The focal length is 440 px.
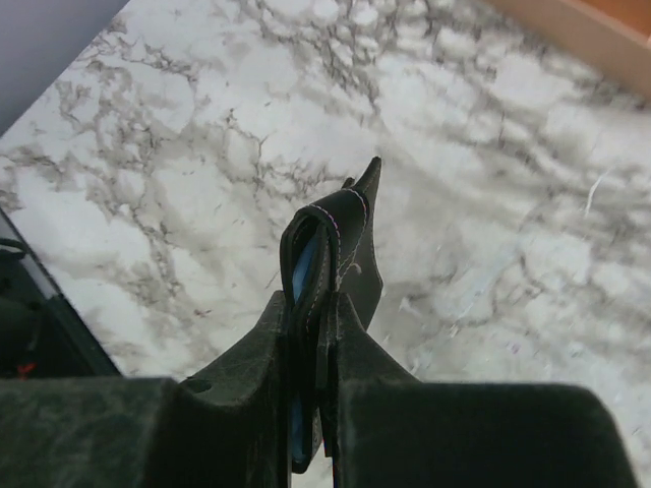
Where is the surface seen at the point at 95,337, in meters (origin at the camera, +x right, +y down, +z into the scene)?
(-0.187, 0.076, 0.359)

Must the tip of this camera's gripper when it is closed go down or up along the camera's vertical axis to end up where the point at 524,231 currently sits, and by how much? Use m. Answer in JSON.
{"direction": "up", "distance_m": 0.027}

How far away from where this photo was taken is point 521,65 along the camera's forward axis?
1.057 feet

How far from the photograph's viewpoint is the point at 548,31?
313 millimetres

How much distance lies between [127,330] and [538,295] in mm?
301

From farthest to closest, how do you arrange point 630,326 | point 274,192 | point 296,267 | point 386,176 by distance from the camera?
point 274,192, point 386,176, point 630,326, point 296,267

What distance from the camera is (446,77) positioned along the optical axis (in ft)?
1.115

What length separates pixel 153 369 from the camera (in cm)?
33.0

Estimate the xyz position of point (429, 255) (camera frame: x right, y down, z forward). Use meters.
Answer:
(0.070, 0.008, 0.293)

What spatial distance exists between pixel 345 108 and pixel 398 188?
9.0 cm

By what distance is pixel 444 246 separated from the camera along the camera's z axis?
0.958 ft

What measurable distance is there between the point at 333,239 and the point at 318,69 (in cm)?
28.7

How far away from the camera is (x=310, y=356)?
0.376 ft

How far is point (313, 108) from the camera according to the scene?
371 millimetres

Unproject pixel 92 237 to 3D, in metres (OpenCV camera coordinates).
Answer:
(-0.211, -0.006, 0.400)

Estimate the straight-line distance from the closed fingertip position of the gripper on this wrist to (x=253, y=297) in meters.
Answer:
0.183

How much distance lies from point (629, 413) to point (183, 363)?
0.282 m

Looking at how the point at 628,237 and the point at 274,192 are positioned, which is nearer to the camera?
the point at 628,237

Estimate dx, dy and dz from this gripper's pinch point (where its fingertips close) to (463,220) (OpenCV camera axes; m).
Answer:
(0.097, -0.035, 0.145)

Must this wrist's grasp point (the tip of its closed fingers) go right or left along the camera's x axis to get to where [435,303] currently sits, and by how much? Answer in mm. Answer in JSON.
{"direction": "right", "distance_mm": 75}

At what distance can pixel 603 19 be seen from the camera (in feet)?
0.887

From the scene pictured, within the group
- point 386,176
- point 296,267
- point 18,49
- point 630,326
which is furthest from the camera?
point 18,49

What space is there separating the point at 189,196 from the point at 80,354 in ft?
0.502

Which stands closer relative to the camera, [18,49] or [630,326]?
[630,326]

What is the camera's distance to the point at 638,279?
0.248m

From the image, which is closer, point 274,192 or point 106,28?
point 274,192

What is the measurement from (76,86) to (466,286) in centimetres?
46.9
